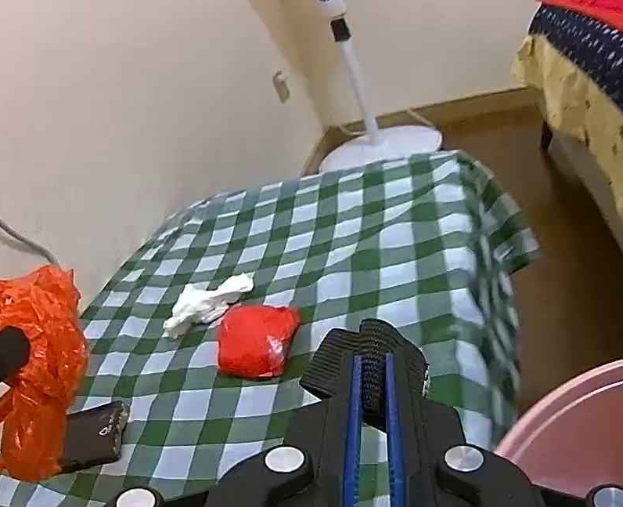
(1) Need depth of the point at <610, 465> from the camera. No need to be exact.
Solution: 285 mm
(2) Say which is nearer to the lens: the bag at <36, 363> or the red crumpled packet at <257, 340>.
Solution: the bag
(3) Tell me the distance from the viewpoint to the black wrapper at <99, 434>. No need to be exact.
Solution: 376 mm
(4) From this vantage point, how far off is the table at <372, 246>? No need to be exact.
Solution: 462 mm
